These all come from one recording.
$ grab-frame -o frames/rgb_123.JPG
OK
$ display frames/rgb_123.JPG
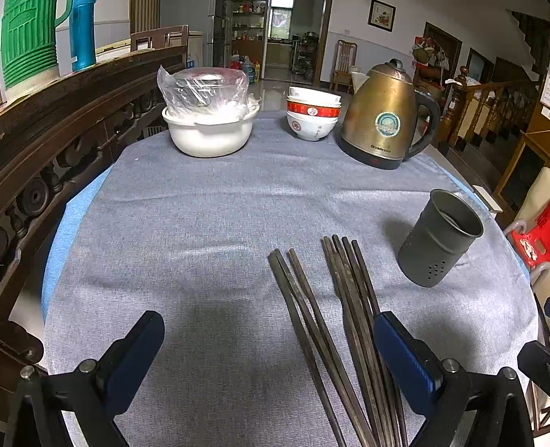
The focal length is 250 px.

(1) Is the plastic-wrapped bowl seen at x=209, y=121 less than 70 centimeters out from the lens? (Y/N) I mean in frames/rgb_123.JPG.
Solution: Y
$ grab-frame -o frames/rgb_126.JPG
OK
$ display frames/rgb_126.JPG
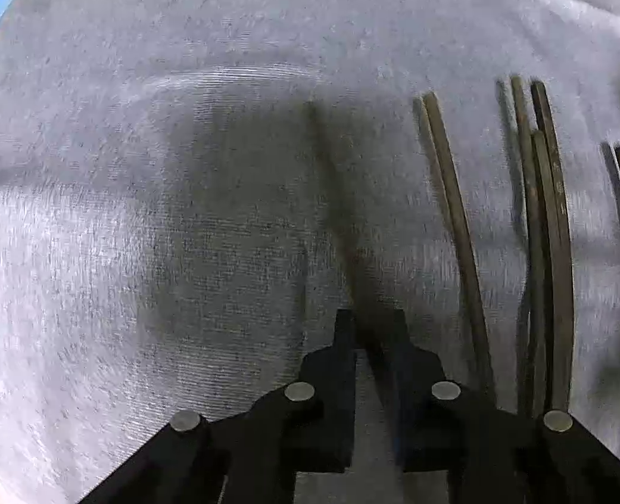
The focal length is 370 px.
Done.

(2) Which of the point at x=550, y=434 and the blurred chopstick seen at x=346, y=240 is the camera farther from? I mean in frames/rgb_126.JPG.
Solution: blurred chopstick seen at x=346, y=240
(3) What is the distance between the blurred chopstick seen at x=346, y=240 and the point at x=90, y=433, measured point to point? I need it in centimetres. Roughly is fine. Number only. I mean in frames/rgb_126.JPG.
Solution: 13
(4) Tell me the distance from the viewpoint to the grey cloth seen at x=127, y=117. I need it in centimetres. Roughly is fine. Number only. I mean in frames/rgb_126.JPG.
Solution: 14
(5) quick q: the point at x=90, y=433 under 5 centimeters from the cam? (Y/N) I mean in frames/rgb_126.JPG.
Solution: N
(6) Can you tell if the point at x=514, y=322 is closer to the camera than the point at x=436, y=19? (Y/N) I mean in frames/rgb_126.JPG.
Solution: Y
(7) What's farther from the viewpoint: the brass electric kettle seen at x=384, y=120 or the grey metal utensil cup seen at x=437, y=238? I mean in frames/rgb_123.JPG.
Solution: brass electric kettle
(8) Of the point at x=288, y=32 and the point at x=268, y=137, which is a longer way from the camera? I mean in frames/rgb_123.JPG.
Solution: point at x=288, y=32
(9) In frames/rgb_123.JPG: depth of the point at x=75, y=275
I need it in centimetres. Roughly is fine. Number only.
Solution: 18
